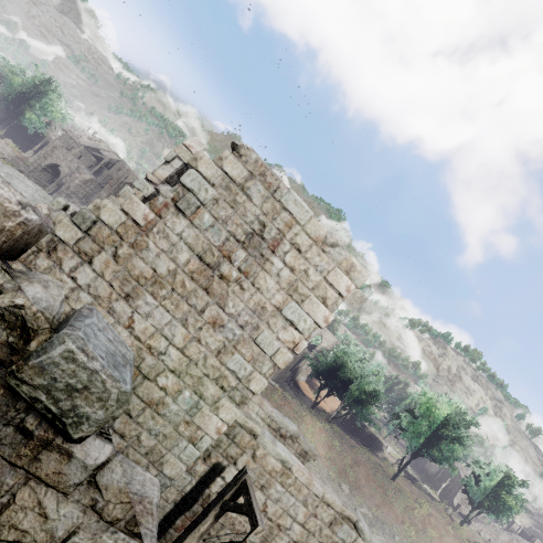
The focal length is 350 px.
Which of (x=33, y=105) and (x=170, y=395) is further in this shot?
(x=33, y=105)

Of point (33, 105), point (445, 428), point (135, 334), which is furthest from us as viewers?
point (33, 105)

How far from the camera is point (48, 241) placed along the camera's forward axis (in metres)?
7.05

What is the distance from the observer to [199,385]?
7641 mm

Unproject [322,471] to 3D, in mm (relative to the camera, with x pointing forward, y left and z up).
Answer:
(35581, -5223, -20223)

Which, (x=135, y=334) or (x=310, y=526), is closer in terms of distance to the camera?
(x=135, y=334)

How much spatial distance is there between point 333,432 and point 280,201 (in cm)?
4238

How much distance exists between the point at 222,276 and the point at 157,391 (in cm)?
277

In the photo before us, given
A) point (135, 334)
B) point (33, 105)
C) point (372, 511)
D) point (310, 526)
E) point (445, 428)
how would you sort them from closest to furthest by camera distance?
point (135, 334), point (310, 526), point (372, 511), point (445, 428), point (33, 105)

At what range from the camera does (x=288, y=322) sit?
25.9ft

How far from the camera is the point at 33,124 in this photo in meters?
58.8

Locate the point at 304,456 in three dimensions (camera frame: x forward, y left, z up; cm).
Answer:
(1263, -118, -662)

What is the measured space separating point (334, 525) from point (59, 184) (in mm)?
50418

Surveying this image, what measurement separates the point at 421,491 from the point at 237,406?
162 ft

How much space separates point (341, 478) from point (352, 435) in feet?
54.7

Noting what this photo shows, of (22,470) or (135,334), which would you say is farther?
(135,334)

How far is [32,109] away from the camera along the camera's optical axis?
192 feet

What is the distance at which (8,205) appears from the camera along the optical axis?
2.28 meters

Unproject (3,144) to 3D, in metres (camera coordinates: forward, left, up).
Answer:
(53.10, 39.59, 18.87)

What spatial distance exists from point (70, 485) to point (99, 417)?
1.95 feet

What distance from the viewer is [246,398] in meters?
7.82

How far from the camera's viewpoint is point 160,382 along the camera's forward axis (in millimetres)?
7508

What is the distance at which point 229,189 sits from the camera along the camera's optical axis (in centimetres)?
757
